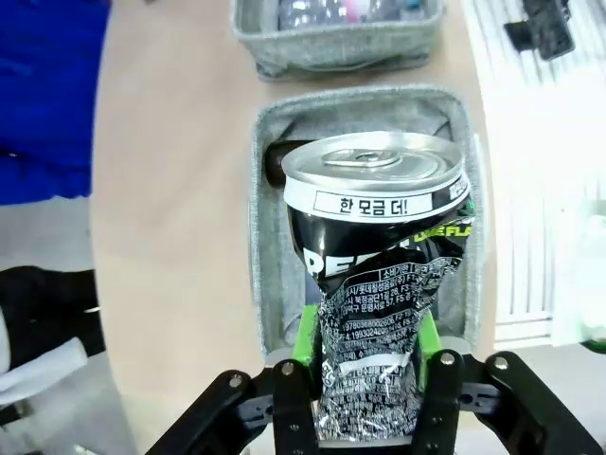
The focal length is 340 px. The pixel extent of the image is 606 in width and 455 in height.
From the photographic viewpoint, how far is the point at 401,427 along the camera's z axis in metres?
0.101

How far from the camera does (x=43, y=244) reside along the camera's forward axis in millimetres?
1530

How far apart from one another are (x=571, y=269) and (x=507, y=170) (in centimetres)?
19.7

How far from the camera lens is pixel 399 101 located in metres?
0.339

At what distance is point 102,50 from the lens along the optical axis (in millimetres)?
497

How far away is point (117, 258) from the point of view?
491mm

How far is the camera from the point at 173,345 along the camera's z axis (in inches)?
18.52

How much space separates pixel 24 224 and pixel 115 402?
1160 millimetres

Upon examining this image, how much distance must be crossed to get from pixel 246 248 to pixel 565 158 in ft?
1.707

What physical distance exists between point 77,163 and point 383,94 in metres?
0.561

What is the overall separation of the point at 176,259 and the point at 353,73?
34.1 centimetres

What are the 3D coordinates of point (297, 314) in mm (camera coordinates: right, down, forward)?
(-6, 96, 398)

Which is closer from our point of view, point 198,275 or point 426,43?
point 426,43

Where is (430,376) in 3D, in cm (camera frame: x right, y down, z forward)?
(3.9, 4.4, 9.3)

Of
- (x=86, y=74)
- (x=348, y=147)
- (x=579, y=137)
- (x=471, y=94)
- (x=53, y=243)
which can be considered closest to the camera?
(x=348, y=147)

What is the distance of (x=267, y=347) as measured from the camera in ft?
1.124

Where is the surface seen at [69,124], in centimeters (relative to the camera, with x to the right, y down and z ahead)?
(-40.8, -18.8, 48.3)

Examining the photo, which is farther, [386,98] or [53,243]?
[53,243]

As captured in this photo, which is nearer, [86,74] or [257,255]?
[257,255]

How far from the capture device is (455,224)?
88 mm

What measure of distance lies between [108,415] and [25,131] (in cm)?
175.1

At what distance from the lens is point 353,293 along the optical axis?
0.097 metres

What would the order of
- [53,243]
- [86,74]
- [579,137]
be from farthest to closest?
1. [53,243]
2. [86,74]
3. [579,137]
